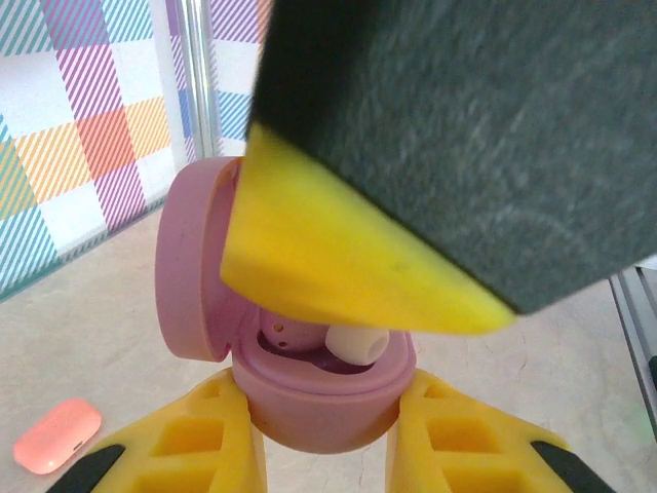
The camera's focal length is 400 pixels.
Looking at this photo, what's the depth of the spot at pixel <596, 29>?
1.1 in.
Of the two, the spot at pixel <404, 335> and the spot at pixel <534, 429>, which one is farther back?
The farther one is the spot at pixel <404, 335>.
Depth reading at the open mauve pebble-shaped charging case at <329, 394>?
About 2.8 in.
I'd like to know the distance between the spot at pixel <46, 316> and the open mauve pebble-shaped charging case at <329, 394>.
The distance is about 20.3 in.
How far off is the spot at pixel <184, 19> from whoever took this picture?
Somewhere near 26.6 in.
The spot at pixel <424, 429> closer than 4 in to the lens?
Yes
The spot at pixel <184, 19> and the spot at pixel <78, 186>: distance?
approx 13.2 in
